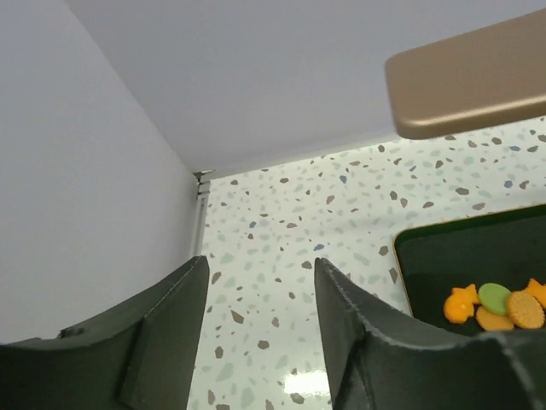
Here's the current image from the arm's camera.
**Question:** Give me the range from the camera to the point at [98, 274]. I need it in millimeters. Use a full sentence.
**Answer:** The depth at the point at [98, 274] is 466 millimeters.

**Question:** Depth comparison between the point at [274, 233] and the point at [233, 380]: which is farther? Use a full sentence.
**Answer:** Of the two, the point at [274, 233] and the point at [233, 380], the farther is the point at [274, 233].

**Question:** What's the range from the camera to the point at [421, 289] (millimeters)? Use a full sentence.
**Answer:** Along the camera's viewing axis, the point at [421, 289] is 496 millimeters out.

